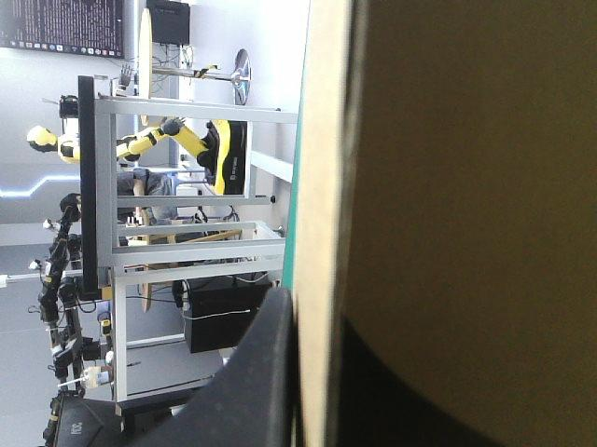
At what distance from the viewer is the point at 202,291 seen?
7.458 ft

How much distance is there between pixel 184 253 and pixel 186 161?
236.2 cm

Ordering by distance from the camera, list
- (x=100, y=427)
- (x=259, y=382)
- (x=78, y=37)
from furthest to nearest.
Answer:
(x=78, y=37) > (x=100, y=427) > (x=259, y=382)

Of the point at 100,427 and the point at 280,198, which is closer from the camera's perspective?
the point at 100,427

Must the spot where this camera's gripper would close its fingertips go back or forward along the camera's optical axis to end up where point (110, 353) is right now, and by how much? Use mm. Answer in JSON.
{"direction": "forward", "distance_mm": 1736}

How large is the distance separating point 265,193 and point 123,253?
1.430 meters

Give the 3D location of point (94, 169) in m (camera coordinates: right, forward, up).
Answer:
(-0.665, 1.541, 0.106)

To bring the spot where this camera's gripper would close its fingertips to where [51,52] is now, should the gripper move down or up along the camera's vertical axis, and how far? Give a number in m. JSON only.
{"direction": "up", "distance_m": 1.418}

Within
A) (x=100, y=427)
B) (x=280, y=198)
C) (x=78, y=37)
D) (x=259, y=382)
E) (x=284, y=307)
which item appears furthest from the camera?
(x=78, y=37)

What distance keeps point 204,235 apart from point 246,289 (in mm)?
785

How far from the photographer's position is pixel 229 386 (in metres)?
0.075

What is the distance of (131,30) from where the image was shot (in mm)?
4588

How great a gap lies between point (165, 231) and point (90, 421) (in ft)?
4.119

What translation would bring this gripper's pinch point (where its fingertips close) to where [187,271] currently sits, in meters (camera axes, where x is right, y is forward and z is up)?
(-0.430, 1.711, -0.250)

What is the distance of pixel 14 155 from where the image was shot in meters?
4.370

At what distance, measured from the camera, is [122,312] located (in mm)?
1719

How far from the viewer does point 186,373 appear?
2648 millimetres

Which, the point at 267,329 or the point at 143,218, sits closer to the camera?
the point at 267,329

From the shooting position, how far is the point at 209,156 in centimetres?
350.1

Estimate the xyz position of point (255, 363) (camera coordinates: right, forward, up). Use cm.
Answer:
(-0.7, 8.2, -2.9)

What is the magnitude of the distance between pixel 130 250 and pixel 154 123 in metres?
1.955

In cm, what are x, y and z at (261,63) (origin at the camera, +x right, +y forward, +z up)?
(-21.3, 293.9, 87.4)

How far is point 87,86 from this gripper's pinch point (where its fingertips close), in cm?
159.6

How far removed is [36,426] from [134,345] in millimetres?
816

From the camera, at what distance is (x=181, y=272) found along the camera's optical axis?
181.6cm

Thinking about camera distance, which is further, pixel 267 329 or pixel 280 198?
pixel 280 198

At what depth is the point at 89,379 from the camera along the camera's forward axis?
1.831 m
